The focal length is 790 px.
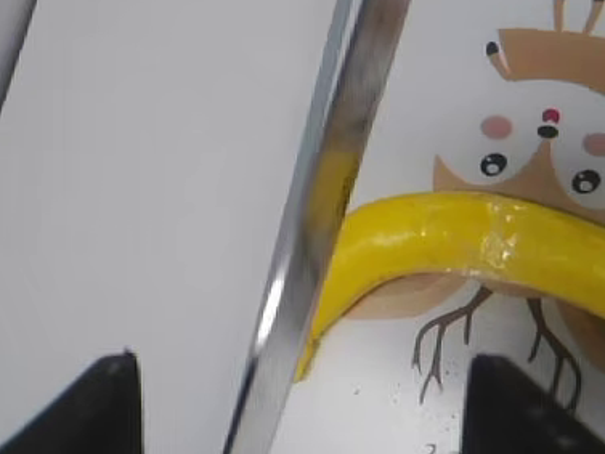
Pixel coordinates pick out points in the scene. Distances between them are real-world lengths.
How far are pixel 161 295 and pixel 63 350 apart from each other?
0.202ft

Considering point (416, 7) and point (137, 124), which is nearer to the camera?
point (416, 7)

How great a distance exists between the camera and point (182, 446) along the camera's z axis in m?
0.380

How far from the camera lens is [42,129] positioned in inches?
16.89

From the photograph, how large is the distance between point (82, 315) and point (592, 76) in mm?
270

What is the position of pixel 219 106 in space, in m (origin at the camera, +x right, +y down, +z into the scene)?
(-0.042, -0.061, 0.398)

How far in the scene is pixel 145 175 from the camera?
405 mm

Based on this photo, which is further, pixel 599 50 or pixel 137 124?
pixel 137 124

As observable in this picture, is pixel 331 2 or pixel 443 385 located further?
pixel 331 2

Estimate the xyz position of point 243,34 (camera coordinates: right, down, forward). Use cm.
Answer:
(-3.0, -9.8, 39.9)

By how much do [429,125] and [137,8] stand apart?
0.174 m

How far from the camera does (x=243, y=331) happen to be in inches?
14.89

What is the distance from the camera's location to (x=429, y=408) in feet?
1.122

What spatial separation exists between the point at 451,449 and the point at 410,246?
3.51 inches

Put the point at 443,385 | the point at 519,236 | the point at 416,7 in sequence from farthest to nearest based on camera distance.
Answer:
the point at 416,7, the point at 443,385, the point at 519,236

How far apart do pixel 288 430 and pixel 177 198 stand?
5.01 inches

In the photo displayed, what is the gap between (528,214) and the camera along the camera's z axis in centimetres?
31.1

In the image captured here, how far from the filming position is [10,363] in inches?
16.36

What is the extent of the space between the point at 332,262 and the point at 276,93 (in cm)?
10.2

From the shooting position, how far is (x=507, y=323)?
0.337m

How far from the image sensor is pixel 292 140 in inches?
15.05

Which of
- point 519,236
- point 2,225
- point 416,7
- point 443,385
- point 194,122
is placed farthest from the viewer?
point 2,225

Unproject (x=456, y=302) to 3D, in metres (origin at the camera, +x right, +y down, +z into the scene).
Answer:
(0.067, 0.033, 0.345)
